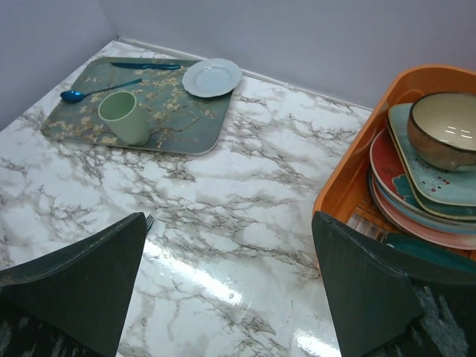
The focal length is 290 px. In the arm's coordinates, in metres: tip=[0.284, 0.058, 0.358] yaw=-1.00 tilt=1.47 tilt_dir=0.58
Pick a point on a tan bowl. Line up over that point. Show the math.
Tan bowl: at (442, 120)
Going straight down, the gripper lands at: (258, 324)
Gap right in the image ~ 0.280 m
Gap up in the image ~ 0.230 m
Image right, in the arm's axes = (cos(yaw), sin(yaw)) = (cos(-1.00), sin(-1.00)) = (0.540, -0.841)
Image up, in the arm's axes = (-sin(yaw), cos(yaw)) = (0.841, 0.540)
Move = gap right * image right + gap up * image up = 0.280 * (0.540, -0.841) + 0.230 * (0.841, 0.540) = (0.345, -0.111) m
New position = tip + move = (0.284, 0.058) + (0.345, -0.111) = (0.629, -0.053) m
Length of the move = sqrt(0.345**2 + (-0.111)**2) = 0.362 m
Lined up already (within 0.02 m)? 0.362 >= 0.02, so no
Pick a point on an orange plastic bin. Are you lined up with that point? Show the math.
Orange plastic bin: at (351, 204)
Going straight down, the gripper lands at: (258, 324)
Gap right in the image ~ 0.170 m
Gap up in the image ~ 0.180 m
Image right, in the arm's axes = (cos(yaw), sin(yaw)) = (cos(-1.00), sin(-1.00)) = (0.540, -0.841)
Image up, in the arm's axes = (-sin(yaw), cos(yaw)) = (0.841, 0.540)
Move = gap right * image right + gap up * image up = 0.170 * (0.540, -0.841) + 0.180 * (0.841, 0.540) = (0.243, -0.046) m
New position = tip + move = (0.284, 0.058) + (0.243, -0.046) = (0.527, 0.012) m
Length of the move = sqrt(0.243**2 + (-0.046)**2) = 0.247 m
Lined up (within 0.02 m)? 0.247 >= 0.02, so no
